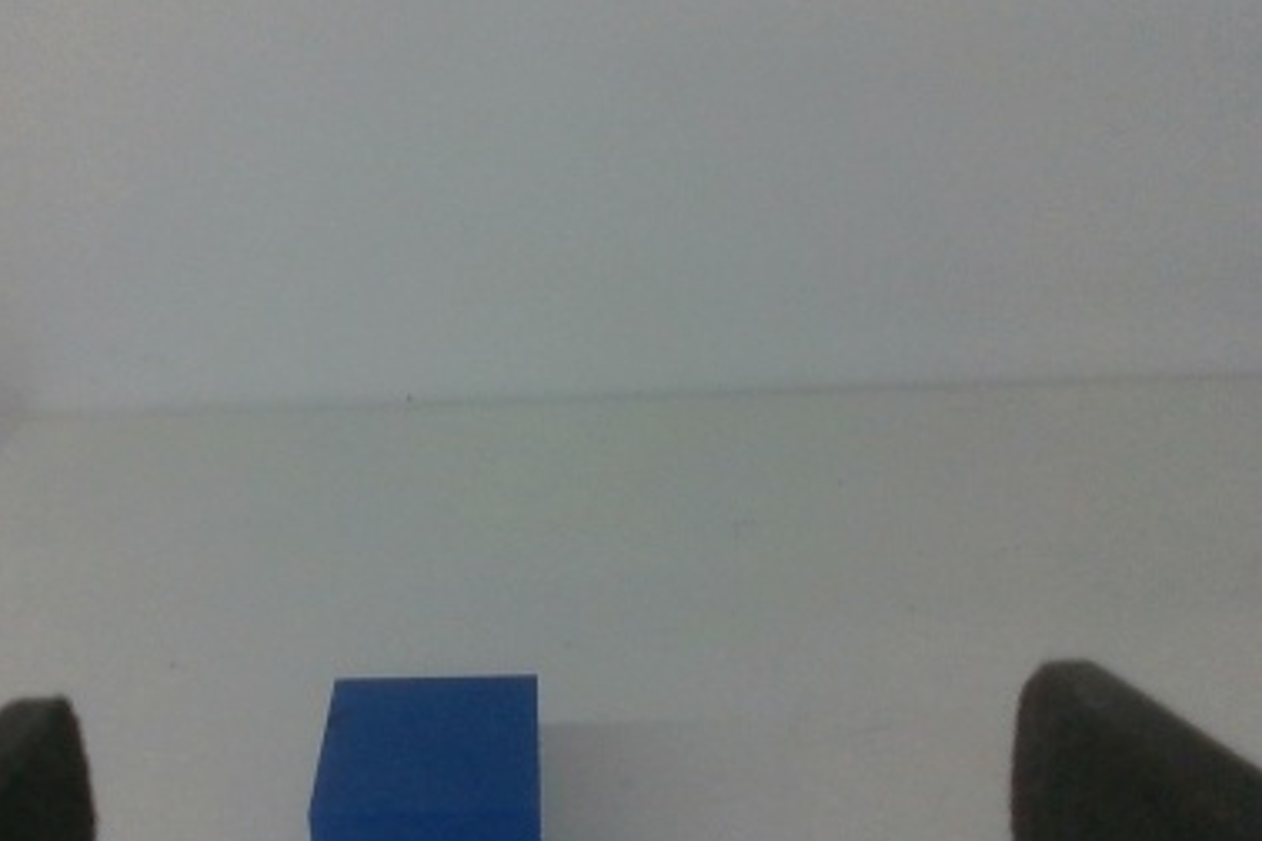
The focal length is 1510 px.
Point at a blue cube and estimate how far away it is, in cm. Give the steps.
Pixel: (425, 802)
Endpoints: (312, 835), (539, 831)
Size in pixels = √((539 - 312)² + (835 - 831)²) = 227 px
Real size ≈ 4.8 cm
Distance = focal length · real size / size in pixels = 1510 · 4.8 / 227 = 31.9 cm
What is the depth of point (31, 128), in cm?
59.6
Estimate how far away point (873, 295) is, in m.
0.634
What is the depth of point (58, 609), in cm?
51.0
